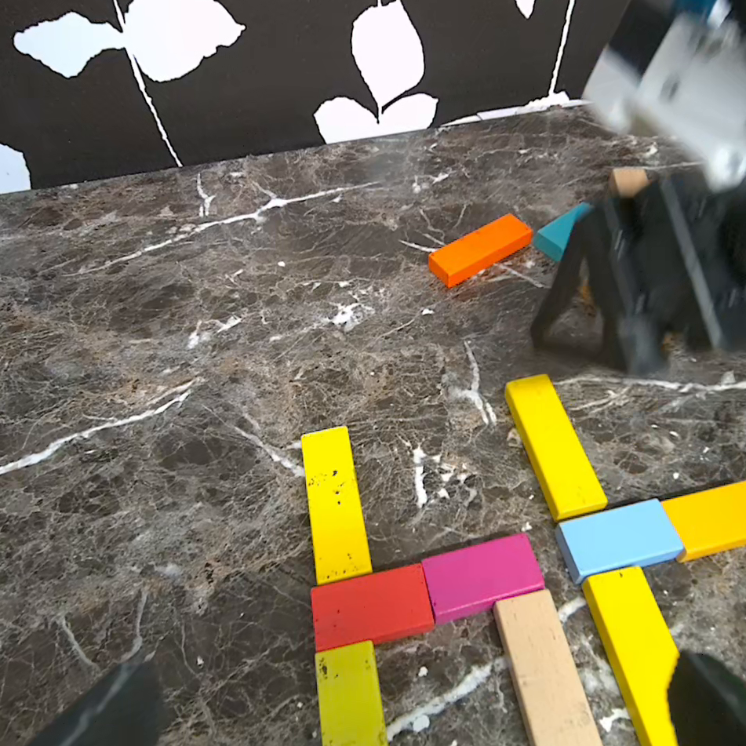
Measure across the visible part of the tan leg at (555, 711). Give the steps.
True size: about 3.1 cm
Opposite edges: (524, 722), (587, 701)
Apparent size = sqrt((587 - 524)^2 + (722 - 701)^2) = 66 px
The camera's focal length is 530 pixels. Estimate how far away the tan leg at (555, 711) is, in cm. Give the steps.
Distance from the camera = focal length * true size / apparent size = 530 * 3.1 / 66 = 24.9 cm
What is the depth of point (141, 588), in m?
0.292
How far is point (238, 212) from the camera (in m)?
0.496
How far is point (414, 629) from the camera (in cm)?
26.4
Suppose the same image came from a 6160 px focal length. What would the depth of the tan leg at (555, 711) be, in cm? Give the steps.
Distance from the camera = focal length * true size / apparent size = 6160 * 3.1 / 66 = 289.3 cm
